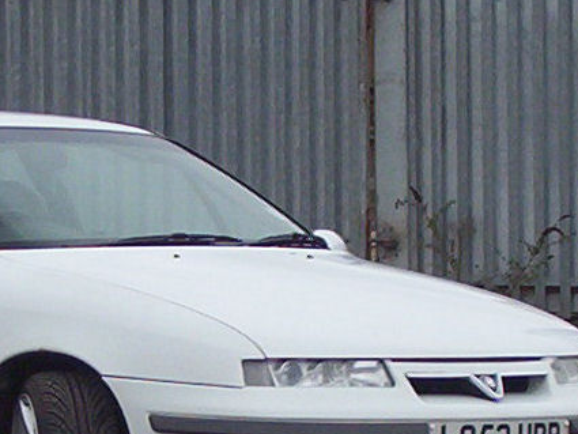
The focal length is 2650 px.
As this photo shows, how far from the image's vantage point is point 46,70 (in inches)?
618

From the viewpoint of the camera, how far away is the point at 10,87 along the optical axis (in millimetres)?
15712

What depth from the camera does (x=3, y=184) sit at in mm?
7827

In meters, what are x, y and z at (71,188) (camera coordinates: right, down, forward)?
(-0.65, -0.09, 7.89)

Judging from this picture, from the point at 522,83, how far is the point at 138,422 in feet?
28.8

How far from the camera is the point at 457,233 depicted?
604 inches

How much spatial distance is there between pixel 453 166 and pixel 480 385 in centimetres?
857

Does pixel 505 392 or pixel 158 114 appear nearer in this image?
pixel 505 392

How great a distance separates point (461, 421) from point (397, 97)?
870 centimetres

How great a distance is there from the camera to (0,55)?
15.7 m

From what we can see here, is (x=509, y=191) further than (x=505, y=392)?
Yes

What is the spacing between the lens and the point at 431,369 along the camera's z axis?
22.3ft

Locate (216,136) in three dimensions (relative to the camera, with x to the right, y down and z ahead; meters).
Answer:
(-0.42, -0.47, 15.60)

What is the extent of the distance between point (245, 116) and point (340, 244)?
7.12 meters

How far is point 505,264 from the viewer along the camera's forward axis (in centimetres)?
1533

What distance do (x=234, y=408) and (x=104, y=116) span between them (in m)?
9.08

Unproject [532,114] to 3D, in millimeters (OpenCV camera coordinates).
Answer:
(1386, -581, 15303)

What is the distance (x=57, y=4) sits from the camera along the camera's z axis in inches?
614

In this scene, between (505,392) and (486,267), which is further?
(486,267)

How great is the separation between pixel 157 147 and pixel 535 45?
702cm

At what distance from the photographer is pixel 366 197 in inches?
604
